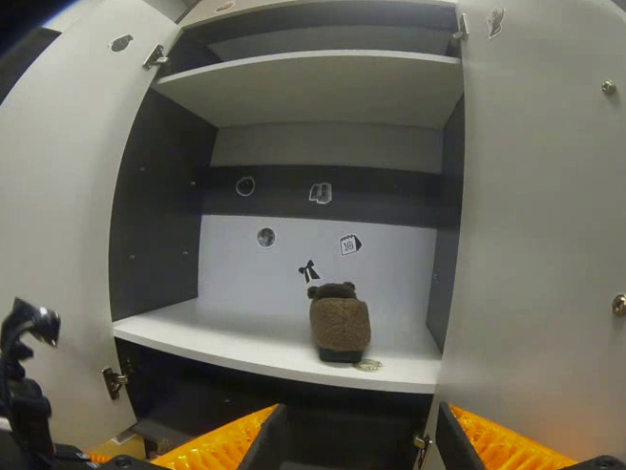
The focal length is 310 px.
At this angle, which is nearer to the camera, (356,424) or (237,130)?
(356,424)

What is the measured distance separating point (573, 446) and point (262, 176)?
0.65 meters

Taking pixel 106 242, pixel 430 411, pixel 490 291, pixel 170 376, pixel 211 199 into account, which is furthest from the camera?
pixel 211 199

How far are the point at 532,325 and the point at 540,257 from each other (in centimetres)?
4.1

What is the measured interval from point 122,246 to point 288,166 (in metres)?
0.36

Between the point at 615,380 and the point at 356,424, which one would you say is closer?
the point at 615,380

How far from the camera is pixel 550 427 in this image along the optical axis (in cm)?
7.3

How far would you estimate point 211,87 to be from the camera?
46.0cm

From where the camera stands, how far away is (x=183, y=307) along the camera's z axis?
0.56 metres

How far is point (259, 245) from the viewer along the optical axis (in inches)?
24.58

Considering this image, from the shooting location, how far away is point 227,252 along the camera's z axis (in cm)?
63.7

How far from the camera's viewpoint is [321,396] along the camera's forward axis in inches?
20.16

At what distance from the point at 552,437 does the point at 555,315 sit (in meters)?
0.06

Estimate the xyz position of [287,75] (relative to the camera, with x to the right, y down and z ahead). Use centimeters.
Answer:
(-5.1, -28.9, 42.4)

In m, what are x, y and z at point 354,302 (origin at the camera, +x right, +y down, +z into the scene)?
(0.048, 0.088, 0.343)

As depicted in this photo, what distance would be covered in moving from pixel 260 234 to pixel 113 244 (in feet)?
0.99

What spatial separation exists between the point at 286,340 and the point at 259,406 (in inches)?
7.66

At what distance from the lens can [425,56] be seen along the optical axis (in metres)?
0.33

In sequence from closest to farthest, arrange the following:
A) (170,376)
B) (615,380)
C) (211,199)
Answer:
(615,380) < (170,376) < (211,199)

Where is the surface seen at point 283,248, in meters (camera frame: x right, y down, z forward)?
(-0.059, 0.030, 0.612)

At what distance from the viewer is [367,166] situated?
0.58 meters

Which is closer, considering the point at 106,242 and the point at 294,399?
the point at 106,242

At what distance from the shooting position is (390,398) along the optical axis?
0.50m
